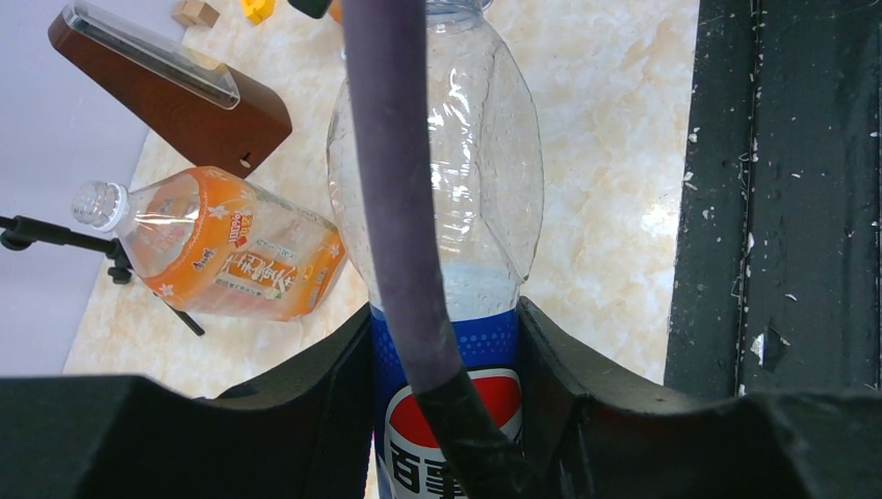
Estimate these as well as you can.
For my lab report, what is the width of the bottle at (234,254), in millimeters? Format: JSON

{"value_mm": 101}

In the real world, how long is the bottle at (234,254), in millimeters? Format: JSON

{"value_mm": 189}

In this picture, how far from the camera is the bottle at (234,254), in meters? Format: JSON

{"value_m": 0.319}

